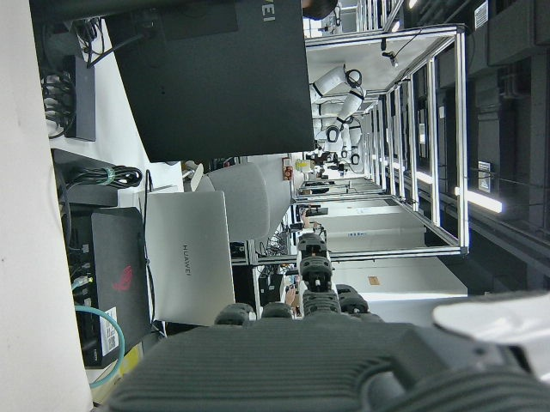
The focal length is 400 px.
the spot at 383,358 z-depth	8.3 cm
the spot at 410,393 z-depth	6.4 cm
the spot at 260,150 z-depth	72.4 cm
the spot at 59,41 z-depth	64.8 cm
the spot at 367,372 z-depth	7.9 cm
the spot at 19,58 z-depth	48.2 cm
